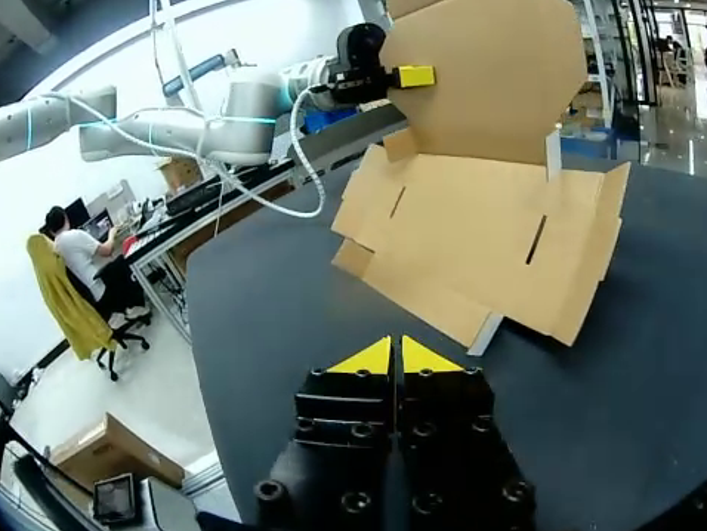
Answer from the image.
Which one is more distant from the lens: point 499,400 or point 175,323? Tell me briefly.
The farther one is point 175,323.
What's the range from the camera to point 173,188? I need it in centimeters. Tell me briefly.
204.9 cm, roughly.
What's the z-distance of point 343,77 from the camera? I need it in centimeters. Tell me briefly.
I'd estimate 34.2 cm.
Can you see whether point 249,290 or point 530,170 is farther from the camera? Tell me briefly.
Point 249,290 is the farther one.
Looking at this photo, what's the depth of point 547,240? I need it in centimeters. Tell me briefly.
21.3 cm, roughly.
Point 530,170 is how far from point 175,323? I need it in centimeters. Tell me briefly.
157.4 cm or so.
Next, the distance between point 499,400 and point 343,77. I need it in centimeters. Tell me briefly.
My estimate is 38.5 cm.
